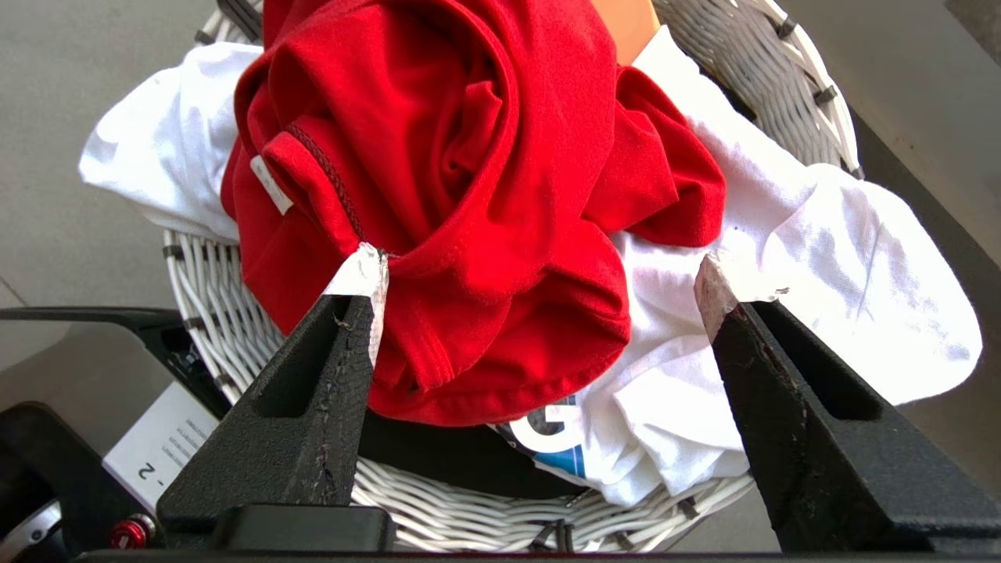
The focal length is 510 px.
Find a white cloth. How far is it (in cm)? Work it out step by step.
Location: (158, 147)
Edge pixels: (155, 223), (175, 67)
Size in pixels = sqrt((175 - 155)**2 + (223 - 67)**2) = 157 px
True size ~ 8.3 cm
Distance from the camera = focal length * true size / size in pixels = 510 * 8.3 / 157 = 27.0 cm
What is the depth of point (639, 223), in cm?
24.2
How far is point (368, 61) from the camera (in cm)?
16.0
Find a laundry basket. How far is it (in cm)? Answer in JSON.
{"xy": [738, 36], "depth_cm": 26.8}
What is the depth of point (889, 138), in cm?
48.0
